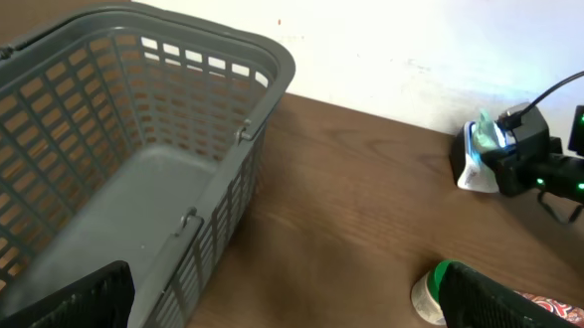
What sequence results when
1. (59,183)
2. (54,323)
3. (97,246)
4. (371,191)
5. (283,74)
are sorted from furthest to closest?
(371,191)
(97,246)
(59,183)
(283,74)
(54,323)

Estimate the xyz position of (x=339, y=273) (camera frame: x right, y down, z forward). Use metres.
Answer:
(0.074, 0.172, 0.505)

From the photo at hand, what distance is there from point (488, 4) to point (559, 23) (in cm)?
11.6

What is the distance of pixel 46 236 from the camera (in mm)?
438

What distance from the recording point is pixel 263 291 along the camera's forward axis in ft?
1.559

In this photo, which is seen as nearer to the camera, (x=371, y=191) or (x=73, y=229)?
(x=73, y=229)

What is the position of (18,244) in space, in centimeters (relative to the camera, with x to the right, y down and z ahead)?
(-35.0, 10.3, 40.0)

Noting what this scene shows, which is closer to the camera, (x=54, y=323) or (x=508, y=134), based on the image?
(x=54, y=323)

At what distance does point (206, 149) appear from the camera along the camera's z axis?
1.808ft

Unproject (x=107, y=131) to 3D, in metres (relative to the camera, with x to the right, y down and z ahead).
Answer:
(-0.284, -0.050, 0.489)

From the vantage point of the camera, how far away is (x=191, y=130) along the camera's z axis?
528mm

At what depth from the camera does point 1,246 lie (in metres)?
0.395

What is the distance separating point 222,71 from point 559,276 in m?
0.632

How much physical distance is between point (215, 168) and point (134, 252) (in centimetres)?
18.4

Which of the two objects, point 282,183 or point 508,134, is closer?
point 508,134

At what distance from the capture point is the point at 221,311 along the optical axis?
17.74 inches

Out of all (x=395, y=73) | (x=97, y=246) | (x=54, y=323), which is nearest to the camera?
(x=54, y=323)

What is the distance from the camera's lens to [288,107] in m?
0.737

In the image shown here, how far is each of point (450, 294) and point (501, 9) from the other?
62.3 centimetres

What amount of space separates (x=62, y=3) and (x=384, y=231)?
68.5cm

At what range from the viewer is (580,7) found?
51.7 centimetres

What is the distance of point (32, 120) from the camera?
0.372m

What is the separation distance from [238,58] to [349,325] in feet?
1.307
